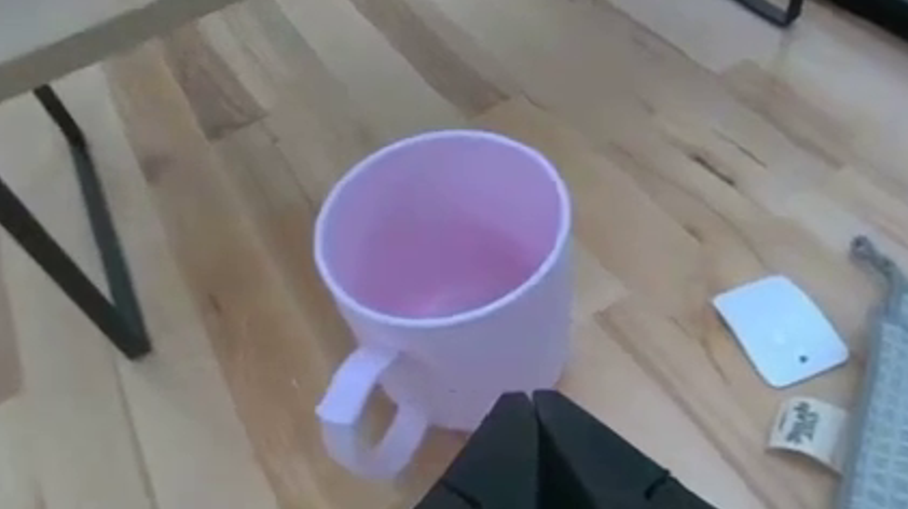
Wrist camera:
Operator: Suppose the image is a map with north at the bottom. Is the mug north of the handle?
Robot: no
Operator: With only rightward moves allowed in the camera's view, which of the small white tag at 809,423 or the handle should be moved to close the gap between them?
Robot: the handle
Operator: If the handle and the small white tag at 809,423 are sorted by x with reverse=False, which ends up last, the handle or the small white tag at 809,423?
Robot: the small white tag
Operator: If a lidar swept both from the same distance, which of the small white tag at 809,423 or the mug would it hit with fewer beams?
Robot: the small white tag
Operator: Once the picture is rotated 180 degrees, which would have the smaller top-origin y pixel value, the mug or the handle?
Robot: the handle
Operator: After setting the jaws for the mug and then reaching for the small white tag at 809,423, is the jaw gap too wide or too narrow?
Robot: too wide
